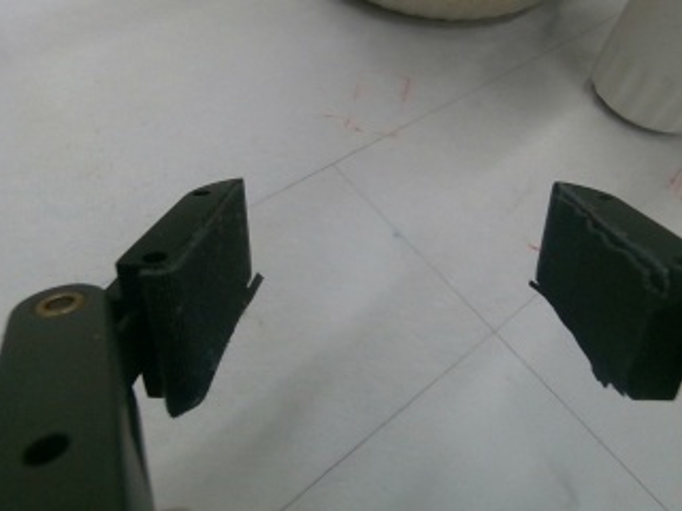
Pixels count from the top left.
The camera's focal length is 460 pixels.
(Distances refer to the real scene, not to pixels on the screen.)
The distance of the spot at pixel (160, 186) from the spot at pixel (610, 54) is about 20.5 cm.
The distance of the spot at pixel (565, 356) from the spot at pixel (651, 130) is about 13.4 cm.
The distance of the spot at pixel (224, 375) from the spot at pixel (346, 39) is about 18.2 cm.
Between the spot at pixel (346, 39) and the spot at pixel (224, 375), the one lying at greater depth is the spot at pixel (346, 39).
The distance from the camera to the spot at pixel (604, 348) comes out to 8.5 cm.
The spot at pixel (651, 130) has a depth from the camera of 21.3 cm.
